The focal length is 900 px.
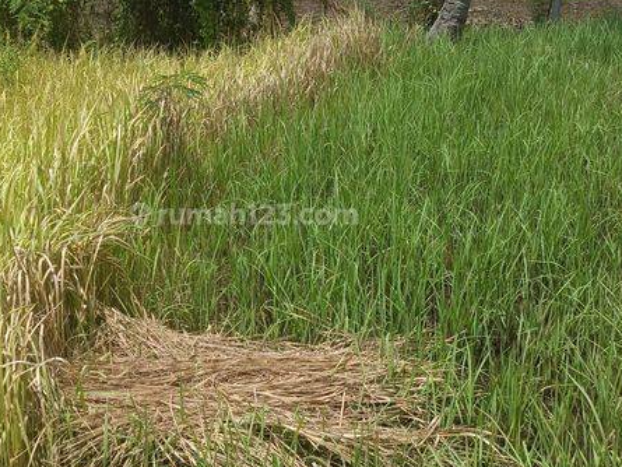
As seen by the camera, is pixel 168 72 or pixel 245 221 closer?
pixel 245 221

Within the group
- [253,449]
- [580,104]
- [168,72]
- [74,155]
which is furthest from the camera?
[168,72]

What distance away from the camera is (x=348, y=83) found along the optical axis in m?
4.56

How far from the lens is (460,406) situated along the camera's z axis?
78.5 inches

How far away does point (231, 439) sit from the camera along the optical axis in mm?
1792

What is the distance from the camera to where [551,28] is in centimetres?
642

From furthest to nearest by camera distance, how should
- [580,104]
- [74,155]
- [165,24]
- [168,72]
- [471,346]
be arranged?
1. [165,24]
2. [168,72]
3. [580,104]
4. [74,155]
5. [471,346]

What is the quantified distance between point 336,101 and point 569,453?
2.58 metres

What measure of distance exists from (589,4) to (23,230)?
1088 cm

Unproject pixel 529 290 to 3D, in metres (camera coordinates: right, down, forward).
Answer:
(0.57, 0.15, 2.44)

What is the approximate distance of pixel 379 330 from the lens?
2.29 m

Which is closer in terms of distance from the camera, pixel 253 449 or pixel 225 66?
pixel 253 449

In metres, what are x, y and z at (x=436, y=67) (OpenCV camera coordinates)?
(0.68, -0.90, 4.97)

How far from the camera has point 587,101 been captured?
13.3ft

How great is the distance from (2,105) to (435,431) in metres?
3.01

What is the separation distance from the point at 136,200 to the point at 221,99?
3.71ft

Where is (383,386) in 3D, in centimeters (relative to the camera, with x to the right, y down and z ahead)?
(16, 35, 207)

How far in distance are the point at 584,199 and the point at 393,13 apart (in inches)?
238

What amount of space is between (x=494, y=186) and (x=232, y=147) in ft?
3.37

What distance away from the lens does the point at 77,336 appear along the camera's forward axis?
2.24 m

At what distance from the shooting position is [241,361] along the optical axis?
2.19 m

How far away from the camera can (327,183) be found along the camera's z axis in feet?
10.3

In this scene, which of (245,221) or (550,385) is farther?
(245,221)
